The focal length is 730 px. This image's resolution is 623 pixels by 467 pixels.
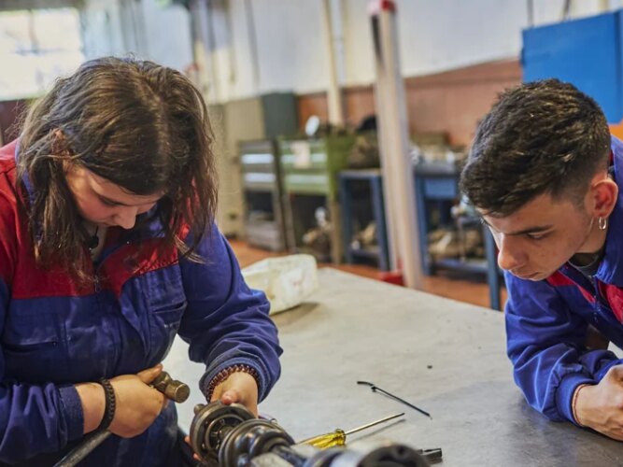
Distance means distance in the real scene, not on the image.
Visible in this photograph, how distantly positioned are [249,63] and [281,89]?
56cm

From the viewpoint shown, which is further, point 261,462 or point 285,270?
point 285,270

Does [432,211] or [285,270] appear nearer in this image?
[285,270]

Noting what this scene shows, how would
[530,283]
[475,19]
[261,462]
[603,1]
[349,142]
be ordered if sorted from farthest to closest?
[349,142], [475,19], [603,1], [530,283], [261,462]

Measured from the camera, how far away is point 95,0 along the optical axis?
28.1 ft

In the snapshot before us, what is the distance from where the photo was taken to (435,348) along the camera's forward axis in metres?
1.55

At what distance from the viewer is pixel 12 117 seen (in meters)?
1.15

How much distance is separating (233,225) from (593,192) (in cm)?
522

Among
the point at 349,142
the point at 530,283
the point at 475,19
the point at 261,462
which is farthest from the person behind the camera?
the point at 349,142

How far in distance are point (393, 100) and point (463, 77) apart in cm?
152

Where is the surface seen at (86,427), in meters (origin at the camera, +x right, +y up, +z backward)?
(-0.30, -0.26, -0.98)

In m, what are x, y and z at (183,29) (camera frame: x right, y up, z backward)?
(-1.22, 1.95, -7.03)

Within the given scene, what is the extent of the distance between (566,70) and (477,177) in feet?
5.67

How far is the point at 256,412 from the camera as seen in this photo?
1.09 metres

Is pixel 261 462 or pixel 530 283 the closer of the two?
pixel 261 462

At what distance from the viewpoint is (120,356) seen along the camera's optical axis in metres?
1.06

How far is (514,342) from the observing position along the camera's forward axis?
120 centimetres

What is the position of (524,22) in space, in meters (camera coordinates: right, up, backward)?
(1.03, 1.02, -3.51)

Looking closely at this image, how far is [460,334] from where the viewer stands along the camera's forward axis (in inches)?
63.7

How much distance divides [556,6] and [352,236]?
6.16ft

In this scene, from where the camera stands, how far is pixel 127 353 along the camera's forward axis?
1.06 metres

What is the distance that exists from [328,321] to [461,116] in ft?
8.29

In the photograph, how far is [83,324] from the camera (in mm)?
1013
